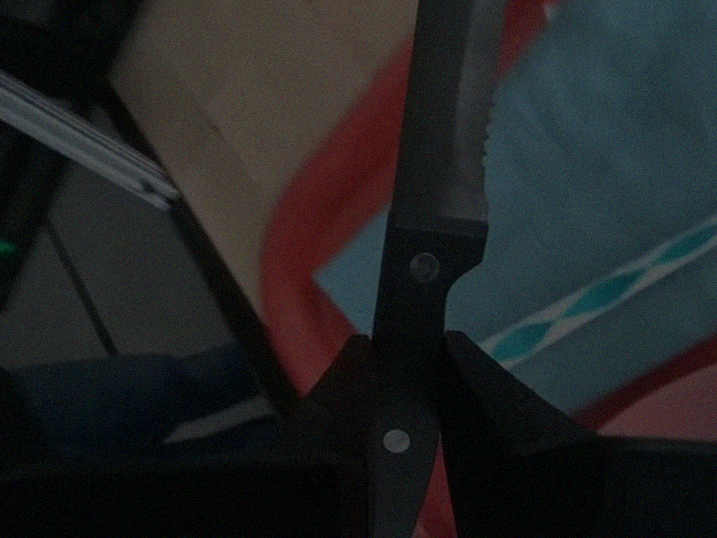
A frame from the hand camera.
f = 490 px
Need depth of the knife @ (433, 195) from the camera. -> 9.7 centimetres
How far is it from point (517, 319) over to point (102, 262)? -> 190.4 centimetres
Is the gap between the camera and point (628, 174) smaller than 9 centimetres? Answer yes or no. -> no
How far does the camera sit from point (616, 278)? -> 16.9 centimetres
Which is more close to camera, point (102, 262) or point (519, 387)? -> point (519, 387)
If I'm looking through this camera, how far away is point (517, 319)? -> 19.0 centimetres
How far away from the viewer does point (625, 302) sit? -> 16.8 centimetres
